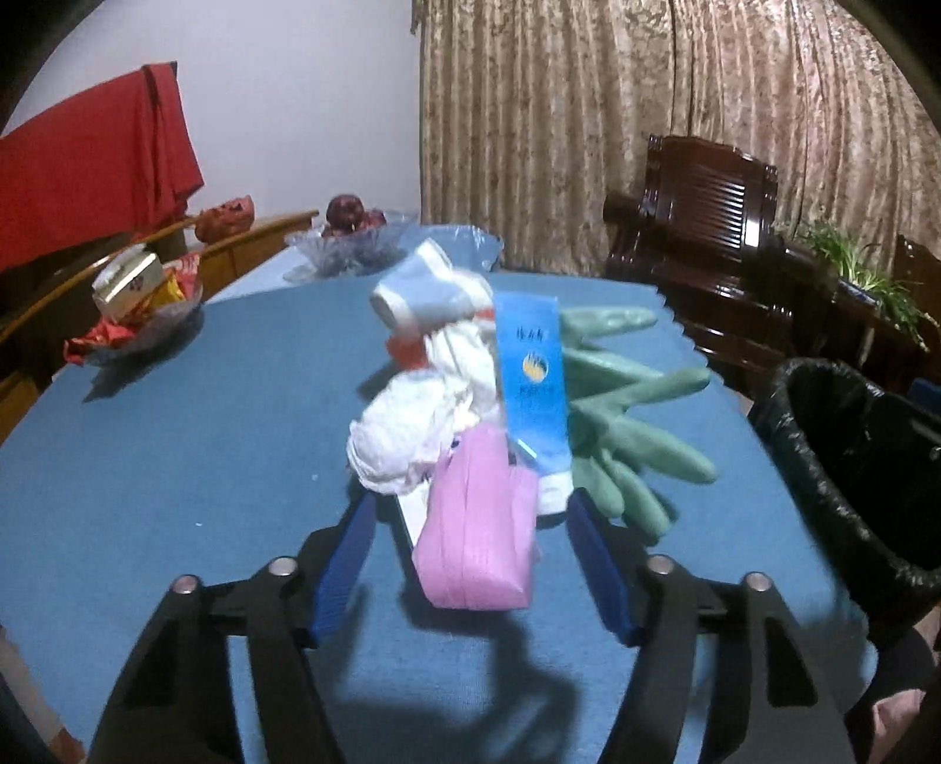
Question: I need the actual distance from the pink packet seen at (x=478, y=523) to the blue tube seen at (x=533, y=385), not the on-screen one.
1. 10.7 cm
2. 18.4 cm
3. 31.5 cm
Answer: 1. 10.7 cm

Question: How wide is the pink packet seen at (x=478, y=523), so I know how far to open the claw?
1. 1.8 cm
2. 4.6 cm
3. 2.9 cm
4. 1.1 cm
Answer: 2. 4.6 cm

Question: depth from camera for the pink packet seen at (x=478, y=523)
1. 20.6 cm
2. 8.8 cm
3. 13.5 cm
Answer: 3. 13.5 cm

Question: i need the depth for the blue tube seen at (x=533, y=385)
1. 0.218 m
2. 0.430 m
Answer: 1. 0.218 m

